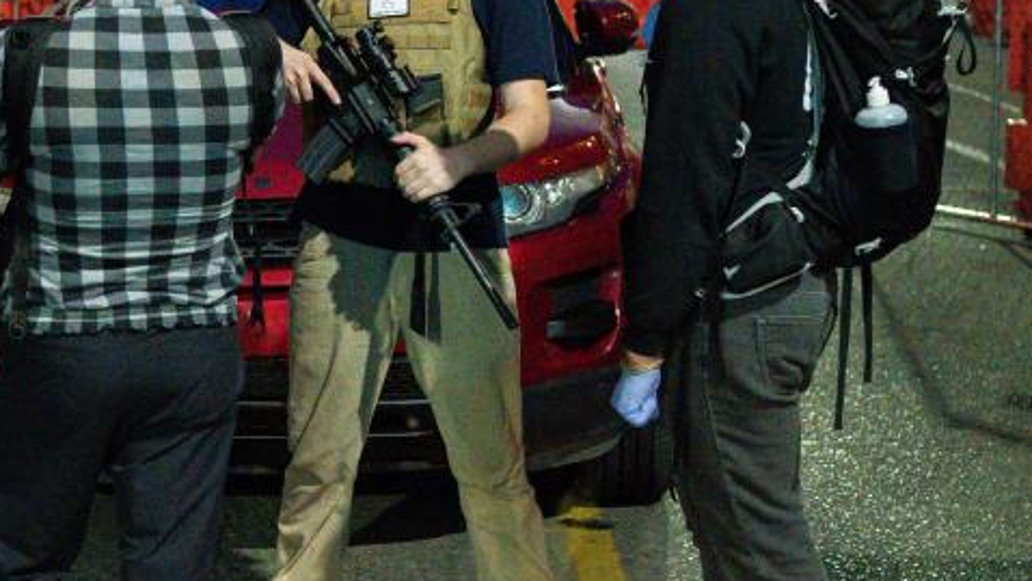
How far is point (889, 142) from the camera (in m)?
3.986
